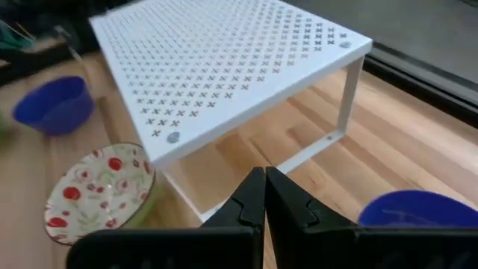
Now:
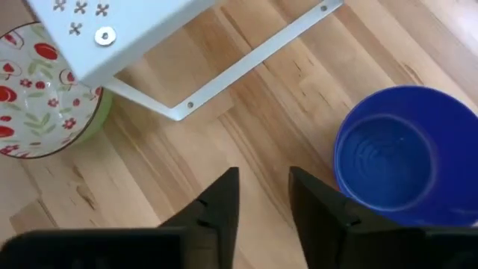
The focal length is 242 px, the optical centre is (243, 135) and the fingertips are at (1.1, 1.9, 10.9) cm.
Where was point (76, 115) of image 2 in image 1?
[119, 216]
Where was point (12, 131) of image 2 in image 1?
[66, 224]
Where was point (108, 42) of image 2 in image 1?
[175, 140]
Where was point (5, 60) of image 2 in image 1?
[86, 168]
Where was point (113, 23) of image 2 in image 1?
[181, 130]
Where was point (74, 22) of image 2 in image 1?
[156, 129]
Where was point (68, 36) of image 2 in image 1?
[150, 137]
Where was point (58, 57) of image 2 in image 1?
[122, 168]
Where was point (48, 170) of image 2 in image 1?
out of view
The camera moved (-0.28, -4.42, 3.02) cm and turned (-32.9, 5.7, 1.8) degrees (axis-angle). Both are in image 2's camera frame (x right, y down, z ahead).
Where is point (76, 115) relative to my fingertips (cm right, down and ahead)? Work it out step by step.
In image 1: (119, 216)
Lens distortion: small
Without the rotation = (119, 216) rotated by (32.9, -5.7, -1.8) degrees = (91, 78)
Disparity in y = 78 − 115 = -37 px
Pixels from centre = 78 − 135 = -57 px
Depth = (focal length × move down − pixels from centre × move ahead) / disparity = (242 × (-4.42) − (-57) × 3.02) / (-37) = (-1069.64 − (-172.14)) / (-37) = -897.5 / (-37) = 24.3 cm
Right of the camera ≈ -17.0 cm
Down from the camera ≈ -2.0 cm
Offset = (right, down, depth) − fingertips = (-17.0, -2.0, 24.3) − (1.1, 1.9, 10.9) = (-18.1, -3.9, 13.4) cm
Between the fingers? no
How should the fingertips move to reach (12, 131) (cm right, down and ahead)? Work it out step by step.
In image 1: (66, 224)
Lens distortion: small
Without the rotation = (66, 224) rotated by (32.9, -5.7, -1.8) degrees = (37, 88)
Disparity in y = 88 − 131 = -43 px
Pixels from centre = 88 − 135 = -47 px
Depth = (focal length × move down − pixels from centre × move ahead) / disparity = (242 × (-4.42) − (-47) × 3.02) / (-43) = (-1069.64 − (-141.94)) / (-43) = -927.7 / (-43) = 21.6 cm
Right of the camera ≈ -20.9 cm
Down from the camera ≈ -0.3 cm
Offset = (right, down, depth) − fingertips = (-20.9, -0.3, 21.6) − (1.1, 1.9, 10.9) = (-22.0, -2.2, 10.7) cm
Between the fingers? no
